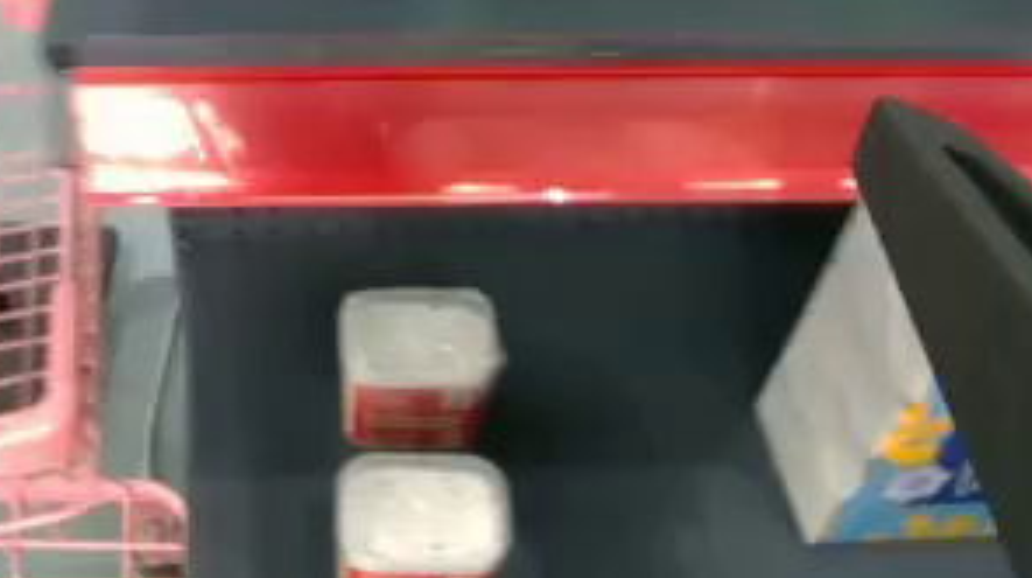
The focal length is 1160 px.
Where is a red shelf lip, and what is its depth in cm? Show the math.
Position in the image: (585, 131)
Edge pixels: (764, 63), (765, 200)
Span in the image = √((765 − 764)² + (200 − 63)²) = 137 px
Actual span ≈ 4.0 cm
Depth = focal length × actual span ÷ span in the image = 1160 × 4.0 ÷ 137 = 33.9 cm
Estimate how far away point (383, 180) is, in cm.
32.4
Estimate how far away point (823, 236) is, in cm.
83.2
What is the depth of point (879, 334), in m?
0.58
